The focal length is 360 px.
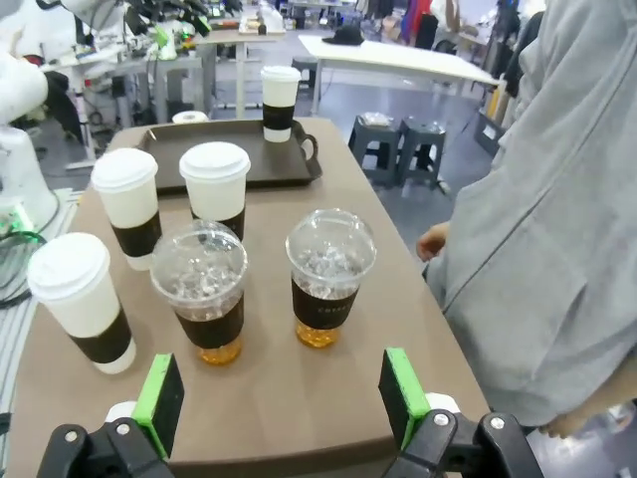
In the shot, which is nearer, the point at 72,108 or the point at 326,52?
the point at 326,52

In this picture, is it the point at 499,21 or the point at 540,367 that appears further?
the point at 499,21

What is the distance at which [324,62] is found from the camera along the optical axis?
1.79 m

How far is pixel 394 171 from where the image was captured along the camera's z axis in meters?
2.36

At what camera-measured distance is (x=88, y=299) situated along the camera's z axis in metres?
0.28

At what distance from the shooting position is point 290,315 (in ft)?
1.53

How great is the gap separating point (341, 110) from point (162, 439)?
3616 millimetres

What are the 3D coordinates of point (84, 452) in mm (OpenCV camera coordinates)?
(-60, 52, 67)

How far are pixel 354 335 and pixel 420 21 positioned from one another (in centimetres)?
548.3

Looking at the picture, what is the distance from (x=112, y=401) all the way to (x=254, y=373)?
174 mm

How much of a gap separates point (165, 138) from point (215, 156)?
467 mm

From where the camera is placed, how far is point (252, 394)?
0.38 meters

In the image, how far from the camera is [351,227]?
338 mm

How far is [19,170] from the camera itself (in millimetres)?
617

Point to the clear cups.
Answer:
[204, 289]

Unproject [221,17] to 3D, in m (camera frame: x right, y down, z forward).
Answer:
(-0.710, -1.684, 2.183)

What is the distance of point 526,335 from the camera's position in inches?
14.91

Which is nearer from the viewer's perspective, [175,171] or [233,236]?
[233,236]
